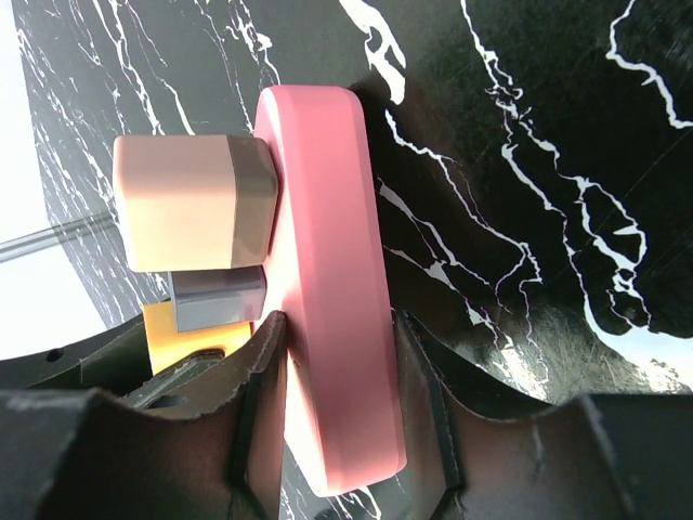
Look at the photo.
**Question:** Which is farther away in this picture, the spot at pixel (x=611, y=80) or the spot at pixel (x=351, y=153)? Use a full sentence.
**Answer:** Of the pair the spot at pixel (x=611, y=80) and the spot at pixel (x=351, y=153), the one farther out is the spot at pixel (x=351, y=153).

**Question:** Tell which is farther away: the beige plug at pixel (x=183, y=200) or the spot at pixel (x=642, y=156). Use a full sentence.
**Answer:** Between the beige plug at pixel (x=183, y=200) and the spot at pixel (x=642, y=156), the more distant from the lens is the beige plug at pixel (x=183, y=200).

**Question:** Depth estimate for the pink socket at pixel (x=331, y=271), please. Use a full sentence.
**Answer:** Looking through the camera, the pink socket at pixel (x=331, y=271) is about 13 cm away.

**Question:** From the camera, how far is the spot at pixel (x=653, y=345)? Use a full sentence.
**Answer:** From the lens, the spot at pixel (x=653, y=345) is about 11 cm away.

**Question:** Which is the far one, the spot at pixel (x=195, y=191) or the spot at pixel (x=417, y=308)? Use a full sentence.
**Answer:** Between the spot at pixel (x=195, y=191) and the spot at pixel (x=417, y=308), the one lying at greater depth is the spot at pixel (x=417, y=308).

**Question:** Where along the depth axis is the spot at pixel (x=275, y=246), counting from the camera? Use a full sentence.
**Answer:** From the lens, the spot at pixel (x=275, y=246) is about 14 cm away.

